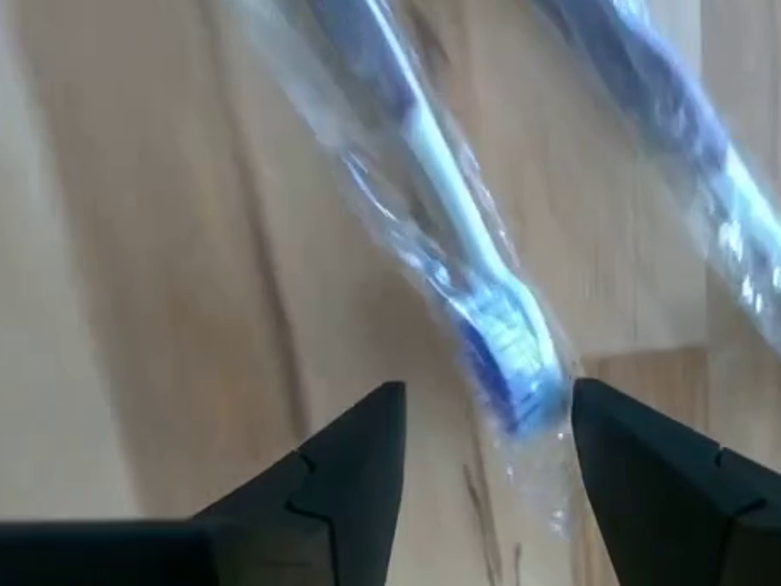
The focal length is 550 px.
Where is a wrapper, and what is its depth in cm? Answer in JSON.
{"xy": [331, 44], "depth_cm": 9.9}
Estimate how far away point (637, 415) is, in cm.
8.5
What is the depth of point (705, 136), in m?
0.099
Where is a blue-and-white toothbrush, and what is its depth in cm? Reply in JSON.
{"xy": [509, 346], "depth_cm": 10.0}
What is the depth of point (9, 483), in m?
0.117
